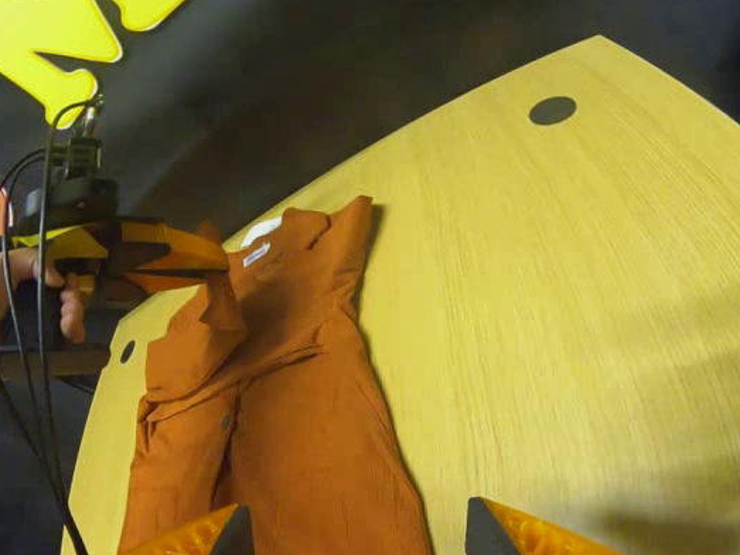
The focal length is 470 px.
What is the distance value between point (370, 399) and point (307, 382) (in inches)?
3.42

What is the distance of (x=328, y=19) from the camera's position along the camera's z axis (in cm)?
46.0

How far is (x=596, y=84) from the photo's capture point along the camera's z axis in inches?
16.75

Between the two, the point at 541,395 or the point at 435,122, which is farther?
the point at 435,122

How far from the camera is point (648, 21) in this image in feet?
1.34

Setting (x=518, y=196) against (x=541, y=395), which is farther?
(x=518, y=196)

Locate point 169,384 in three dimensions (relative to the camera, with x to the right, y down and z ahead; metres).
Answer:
(-0.281, 0.165, 0.574)

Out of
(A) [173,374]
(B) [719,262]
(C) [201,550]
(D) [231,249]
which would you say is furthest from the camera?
(D) [231,249]

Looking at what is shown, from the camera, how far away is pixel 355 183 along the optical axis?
2.000 feet

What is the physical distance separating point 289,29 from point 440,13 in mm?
182

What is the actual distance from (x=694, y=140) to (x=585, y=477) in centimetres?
31.9

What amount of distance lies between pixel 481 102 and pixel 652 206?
31.9cm

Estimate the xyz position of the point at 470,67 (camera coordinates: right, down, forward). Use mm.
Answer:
(134, -322, 541)

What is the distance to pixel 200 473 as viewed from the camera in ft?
1.40

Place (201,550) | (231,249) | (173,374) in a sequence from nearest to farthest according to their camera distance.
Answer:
(201,550) → (173,374) → (231,249)

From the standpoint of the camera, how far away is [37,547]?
799 millimetres

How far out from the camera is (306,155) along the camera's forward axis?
2.119ft

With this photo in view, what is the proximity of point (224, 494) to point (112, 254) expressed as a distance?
0.28 metres

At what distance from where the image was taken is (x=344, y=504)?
30.5cm

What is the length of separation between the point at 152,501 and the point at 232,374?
0.23m

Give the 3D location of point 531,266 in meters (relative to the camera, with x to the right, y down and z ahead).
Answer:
(0.128, -0.011, 0.346)

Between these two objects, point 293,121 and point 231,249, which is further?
point 231,249

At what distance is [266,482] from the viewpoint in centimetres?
36.7
